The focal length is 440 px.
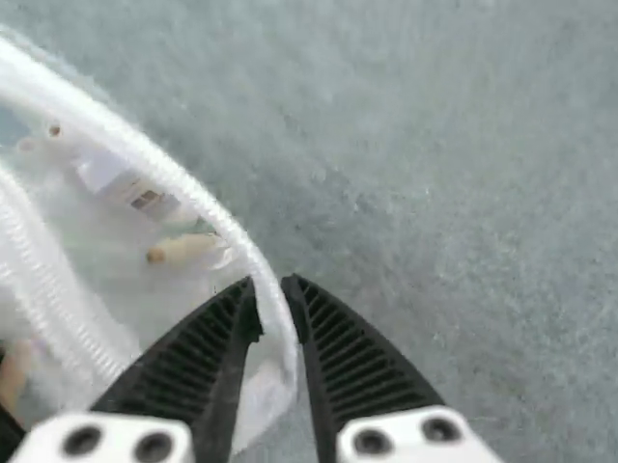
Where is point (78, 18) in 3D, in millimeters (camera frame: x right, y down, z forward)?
(-144, -134, 282)

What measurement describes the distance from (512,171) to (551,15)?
11.7 cm

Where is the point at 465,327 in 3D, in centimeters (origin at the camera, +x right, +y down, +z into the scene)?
(11.3, 7.0, 30.5)

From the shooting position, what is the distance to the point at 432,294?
0.993ft

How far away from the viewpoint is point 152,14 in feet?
0.942

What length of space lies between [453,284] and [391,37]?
0.577 feet

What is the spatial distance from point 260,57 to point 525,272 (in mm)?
236

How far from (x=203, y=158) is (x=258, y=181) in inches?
1.53

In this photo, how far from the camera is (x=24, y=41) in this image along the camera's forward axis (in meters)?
0.280

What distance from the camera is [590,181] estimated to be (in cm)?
31.7

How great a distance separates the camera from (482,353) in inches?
12.04

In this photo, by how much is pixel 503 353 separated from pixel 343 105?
0.205m

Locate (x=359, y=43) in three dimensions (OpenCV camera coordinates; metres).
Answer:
(0.039, -0.125, 0.301)

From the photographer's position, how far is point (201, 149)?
288 mm

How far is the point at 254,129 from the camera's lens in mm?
292

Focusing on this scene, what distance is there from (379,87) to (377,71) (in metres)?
0.011

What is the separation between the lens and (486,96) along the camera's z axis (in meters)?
0.310

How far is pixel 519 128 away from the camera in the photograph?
31.2cm
